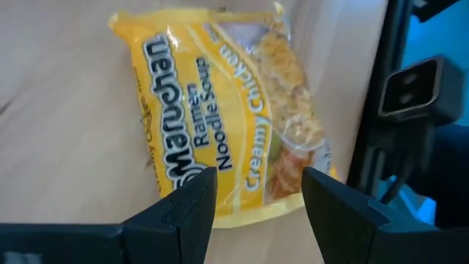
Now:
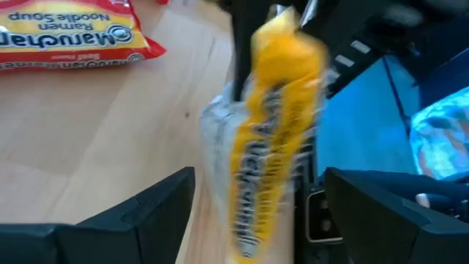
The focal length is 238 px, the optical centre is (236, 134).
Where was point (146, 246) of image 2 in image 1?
on the gripper
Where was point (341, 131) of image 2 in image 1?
hidden
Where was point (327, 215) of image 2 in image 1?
[409, 90]
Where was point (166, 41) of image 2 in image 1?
out of view
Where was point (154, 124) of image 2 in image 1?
out of view
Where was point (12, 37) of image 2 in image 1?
out of view
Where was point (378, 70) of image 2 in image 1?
out of view
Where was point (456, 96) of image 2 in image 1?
out of view
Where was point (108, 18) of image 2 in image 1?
out of view
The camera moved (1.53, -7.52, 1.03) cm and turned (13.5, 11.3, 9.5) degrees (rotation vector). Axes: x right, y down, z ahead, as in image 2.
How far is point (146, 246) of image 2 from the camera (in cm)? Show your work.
Same point in image 1: it moves with the camera, so can't triangulate
Estimated depth ≈ 6.4 cm
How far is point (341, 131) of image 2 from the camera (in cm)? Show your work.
Same point in image 1: hidden, so can't triangulate
Estimated depth ≈ 168.2 cm
